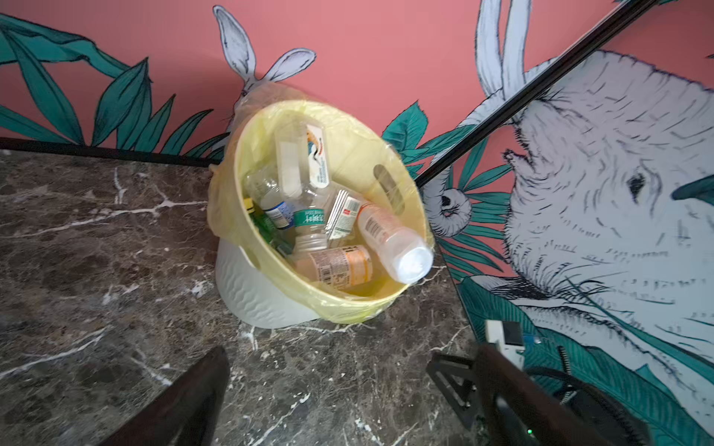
> I need to center on the plastic bottles. Shift left or right? Tell me briefly.
Aligning the TCP with the plastic bottles requires a shift to the right.
> Would moving the gripper 3 in in its pointing direction leave it still before the plastic bottles?
yes
